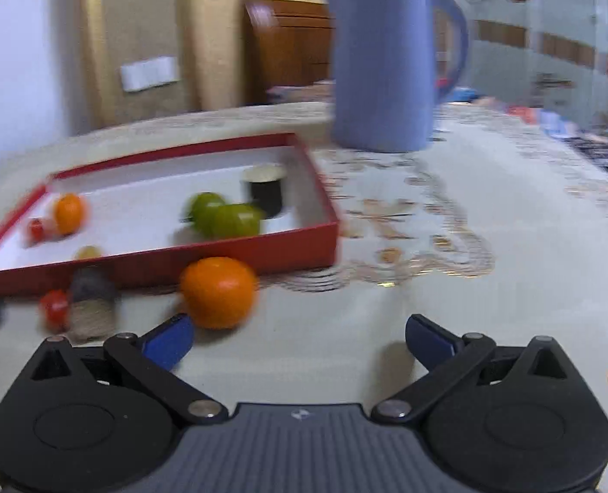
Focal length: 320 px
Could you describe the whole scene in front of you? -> My black gripper, with blue pads on its fingers, is open over a table with a pale, patterned covering. A round orange object sits near my left finger, in front of a white tray with red sides that holds green and orange items. A tall blue pitcher-like vessel stands at the back.
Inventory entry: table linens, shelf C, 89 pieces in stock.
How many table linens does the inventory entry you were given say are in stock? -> 89 pieces
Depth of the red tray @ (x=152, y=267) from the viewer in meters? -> 0.186
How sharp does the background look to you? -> Soft and blurry
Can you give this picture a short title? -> Gripper facing a fruit-strewn table
